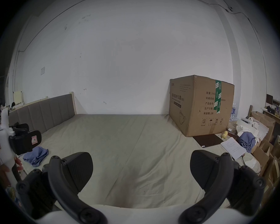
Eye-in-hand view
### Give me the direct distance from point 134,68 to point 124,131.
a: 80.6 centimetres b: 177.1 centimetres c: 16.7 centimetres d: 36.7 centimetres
a

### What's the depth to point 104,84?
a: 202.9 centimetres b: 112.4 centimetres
b

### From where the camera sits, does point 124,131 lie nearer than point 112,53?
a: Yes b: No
a

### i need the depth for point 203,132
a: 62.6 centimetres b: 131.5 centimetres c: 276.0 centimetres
a

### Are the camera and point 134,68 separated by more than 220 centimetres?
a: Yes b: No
b

